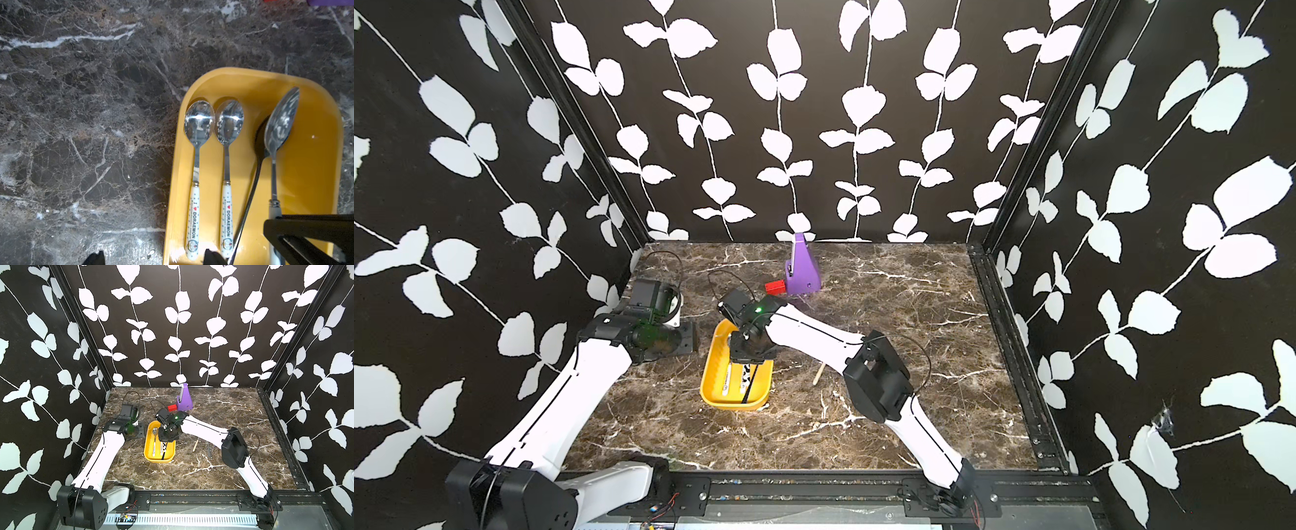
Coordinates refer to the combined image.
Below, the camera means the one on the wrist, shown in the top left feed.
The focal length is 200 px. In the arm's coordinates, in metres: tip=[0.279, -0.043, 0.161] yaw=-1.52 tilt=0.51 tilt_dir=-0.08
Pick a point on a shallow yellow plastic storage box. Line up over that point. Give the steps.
Shallow yellow plastic storage box: pixel (323, 167)
Going straight down, the gripper lands at: (142, 198)
Error right in the image ~ 0.186 m
Error up in the image ~ 0.036 m
Image right, in the arm's axes = (cos(yaw), sin(yaw)) = (cos(-1.52), sin(-1.52)) = (0.051, -0.999)
Image up, in the arm's axes = (-sin(yaw), cos(yaw)) = (0.999, 0.051)
Move = error right * image right + error up * image up = 0.186 * (0.051, -0.999) + 0.036 * (0.999, 0.051) = (0.045, -0.184) m
Goal = tip + move = (0.279, -0.043) + (0.045, -0.184) = (0.324, -0.227) m
Length of the move = sqrt(0.045**2 + (-0.184)**2) = 0.189 m
Lined up before the move (within 0.02 m)? 0.189 >= 0.02, so no
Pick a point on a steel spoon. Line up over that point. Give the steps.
Steel spoon: pixel (281, 122)
Going straight down, the gripper lands at: (142, 198)
Error right in the image ~ 0.136 m
Error up in the image ~ 0.078 m
Image right, in the arm's axes = (cos(yaw), sin(yaw)) = (cos(-1.52), sin(-1.52)) = (0.051, -0.999)
Image up, in the arm's axes = (-sin(yaw), cos(yaw)) = (0.999, 0.051)
Move = error right * image right + error up * image up = 0.136 * (0.051, -0.999) + 0.078 * (0.999, 0.051) = (0.085, -0.132) m
Goal = tip + move = (0.279, -0.043) + (0.085, -0.132) = (0.364, -0.175) m
Length of the move = sqrt(0.085**2 + (-0.132)**2) = 0.157 m
Lined up before the move (within 0.02 m)? 0.157 >= 0.02, so no
